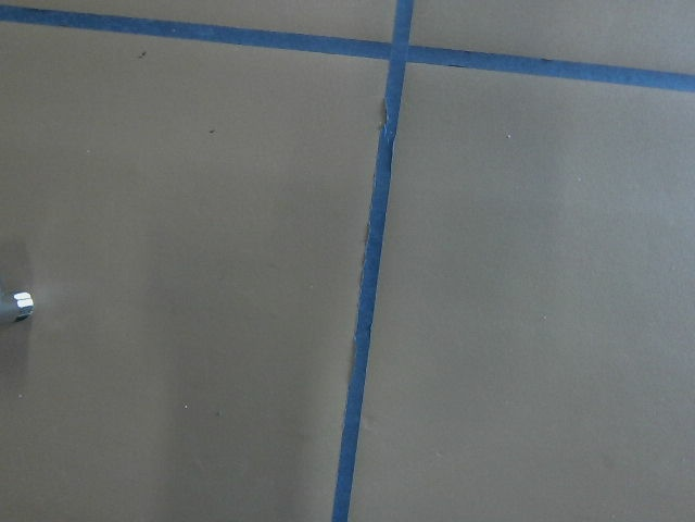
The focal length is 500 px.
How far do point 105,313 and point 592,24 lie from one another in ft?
1.15

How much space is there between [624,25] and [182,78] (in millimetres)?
273

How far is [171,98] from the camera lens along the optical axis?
31.6 cm

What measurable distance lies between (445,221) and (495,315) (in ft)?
0.22

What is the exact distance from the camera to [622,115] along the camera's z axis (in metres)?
0.30

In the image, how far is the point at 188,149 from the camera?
1.037ft

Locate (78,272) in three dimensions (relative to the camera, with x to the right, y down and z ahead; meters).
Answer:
(-0.173, 0.008, 0.322)

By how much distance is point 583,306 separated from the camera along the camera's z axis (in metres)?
0.31

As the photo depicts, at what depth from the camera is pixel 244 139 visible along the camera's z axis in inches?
12.38

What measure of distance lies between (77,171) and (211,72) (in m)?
0.11

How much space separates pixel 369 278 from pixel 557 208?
0.12 m

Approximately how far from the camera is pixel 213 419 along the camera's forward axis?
0.32 meters

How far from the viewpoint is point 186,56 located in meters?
0.32

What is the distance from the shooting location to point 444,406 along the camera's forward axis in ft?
1.03

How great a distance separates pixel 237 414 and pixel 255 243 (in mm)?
110

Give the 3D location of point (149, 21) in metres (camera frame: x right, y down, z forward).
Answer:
(-0.125, -0.150, 0.315)

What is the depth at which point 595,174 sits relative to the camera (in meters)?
0.30

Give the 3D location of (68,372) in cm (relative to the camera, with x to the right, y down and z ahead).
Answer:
(-18.1, 7.3, 32.4)
